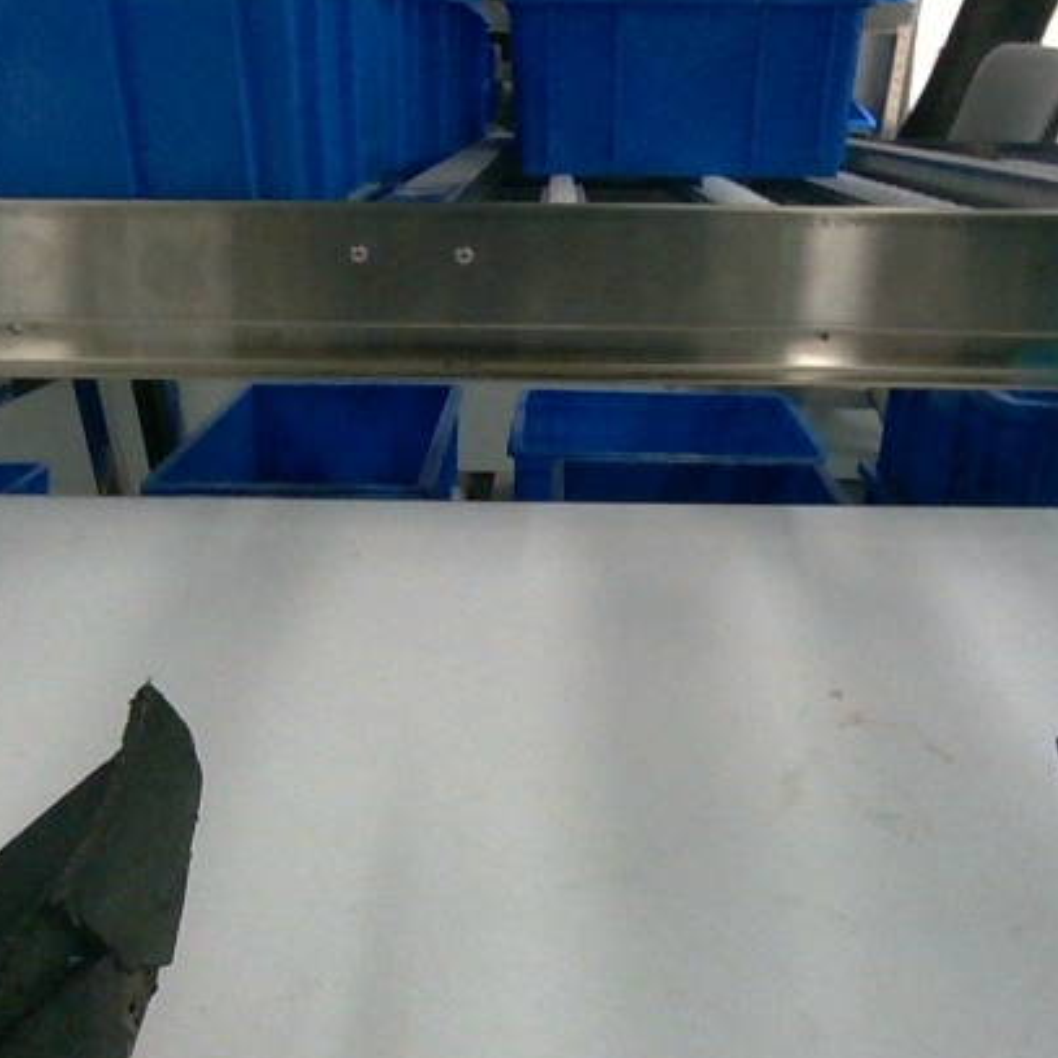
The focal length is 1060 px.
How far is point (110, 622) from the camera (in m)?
0.54
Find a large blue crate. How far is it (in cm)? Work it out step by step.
Position in the image: (635, 79)
Edges: (516, 83), (851, 83)
Span in pixels = 851 - 516 = 335 px
Actual span: about 30.8 cm
Depth = focal length * actual span / span in pixels = 1060 * 30.8 / 335 = 97.5 cm
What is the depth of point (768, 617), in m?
0.55
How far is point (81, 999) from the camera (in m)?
0.08
